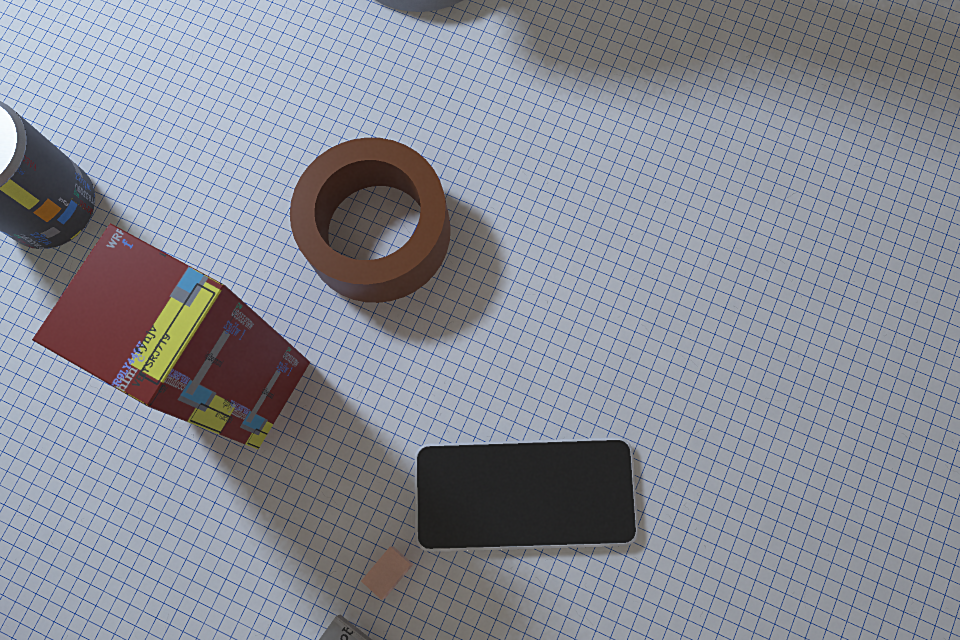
I need the width of the box seen at (x=173, y=339). I need it in inches. Number only.
Answer:
2.8
What would you say the width of the phone is in inches? Number only.
Answer:
2.9
How long is the phone, measured along its longest visible side in inches? Number only.
Answer:
6.0
What is the true 3D distance from the phone seen at (x=525, y=494) to the roll of tape seen at (x=354, y=176) in inches? Number only.
Answer:
10.4
How far apart, point to point, are the box seen at (x=173, y=339) and the block seen at (x=387, y=572) in inches? Number only.
Answer:
9.3
Planning a pinch grasp: is the roll of tape narrower than the 9 in finger gap? Write 1 for yes and 0 for no.
Answer:
1
